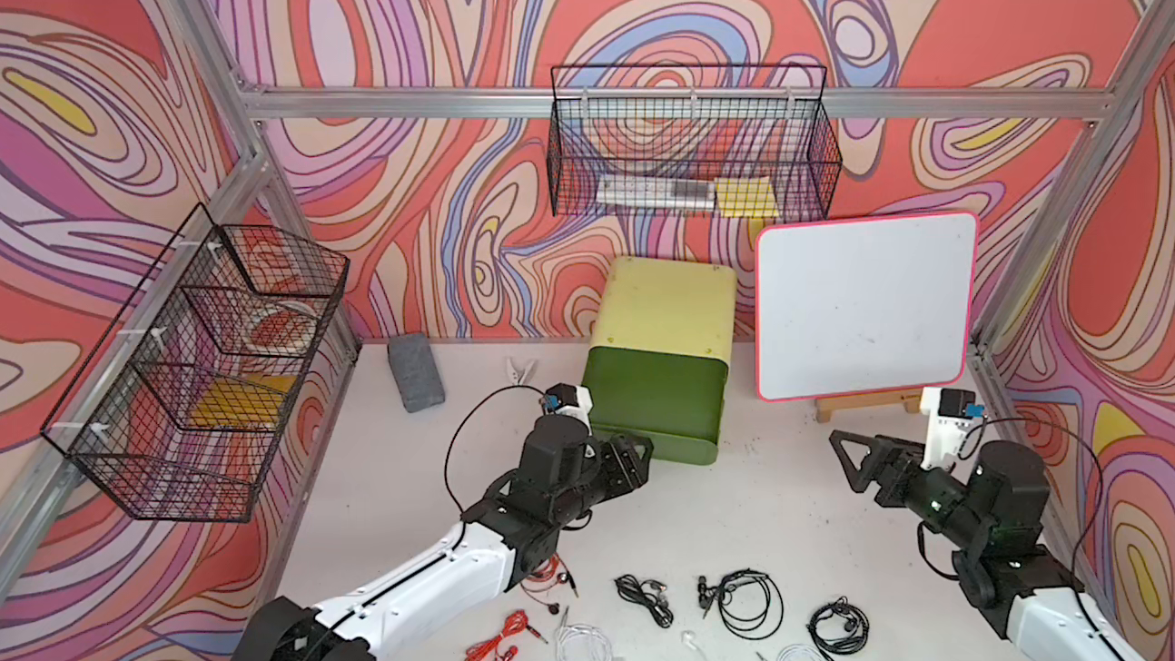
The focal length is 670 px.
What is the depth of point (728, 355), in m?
0.907
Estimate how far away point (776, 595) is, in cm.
91.6
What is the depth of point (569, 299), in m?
1.196
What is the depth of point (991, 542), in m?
0.634
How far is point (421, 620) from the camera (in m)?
0.512
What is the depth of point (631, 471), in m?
0.769
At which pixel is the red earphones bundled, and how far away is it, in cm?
(517, 621), 88.4 cm
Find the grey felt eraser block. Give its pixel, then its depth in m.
(411, 357), 1.166 m
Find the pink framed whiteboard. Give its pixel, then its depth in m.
(857, 305), 1.027 m
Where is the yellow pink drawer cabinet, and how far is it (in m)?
(653, 303), 0.973 m
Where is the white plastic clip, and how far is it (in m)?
(517, 379), 1.144 m
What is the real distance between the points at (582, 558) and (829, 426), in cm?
46.3
